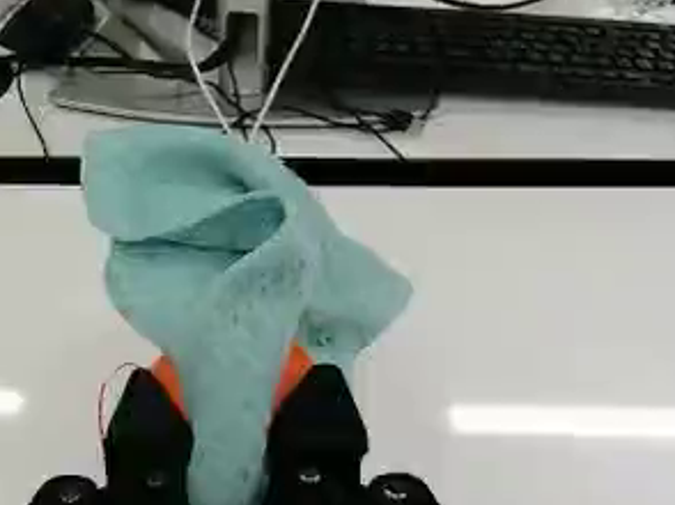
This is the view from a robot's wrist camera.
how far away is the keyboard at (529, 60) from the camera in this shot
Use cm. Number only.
51.9
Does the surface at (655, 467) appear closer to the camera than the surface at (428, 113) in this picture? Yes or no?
yes
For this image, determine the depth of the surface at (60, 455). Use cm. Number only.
28.3
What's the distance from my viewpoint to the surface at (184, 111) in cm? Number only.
45.2
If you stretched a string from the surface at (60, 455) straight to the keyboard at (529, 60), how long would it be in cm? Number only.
48.5
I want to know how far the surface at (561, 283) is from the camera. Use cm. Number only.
41.9
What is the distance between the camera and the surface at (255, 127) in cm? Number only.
44.8
